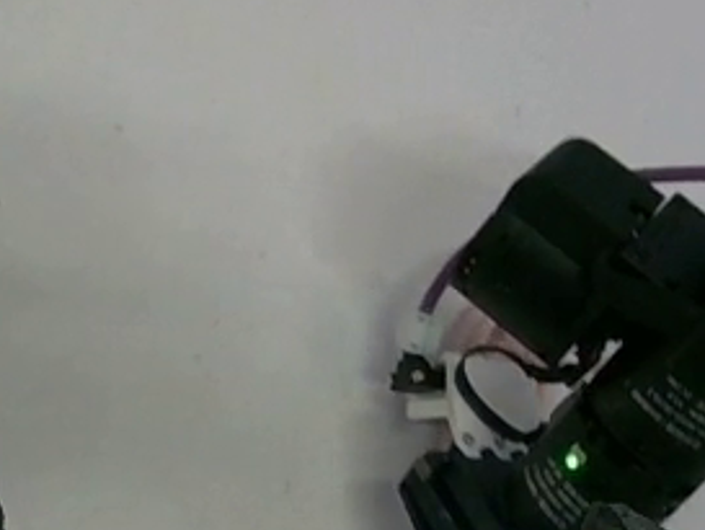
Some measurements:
Query: At what distance from the camera does the spot at pixel 582,324 appear? Answer in centimeters.
Result: Looks like 35.8 centimetres.
Query: Report the depth value at the spot at pixel 107,65. Answer in centimeters.
Result: 41.2 centimetres from the camera.
Query: Compute the depth of the spot at pixel 422,71 in camera coordinates. Answer in centimeters.
Result: Estimated at 54.8 centimetres.
Query: What is the depth value of the spot at pixel 636,497? Answer in centimeters.
Result: Looks like 36.1 centimetres.
Query: Camera-to-spot at pixel 65,159 range? Answer in centimeters.
Result: That's 39.1 centimetres.
Query: Work out how far the spot at pixel 32,352 is from the camera's viewpoint. Answer in centimeters.
Result: The depth is 36.6 centimetres.
Query: Estimate the camera's range to the spot at pixel 14,197. Answer in centimeters.
Result: The camera is 37.4 centimetres from the spot at pixel 14,197.
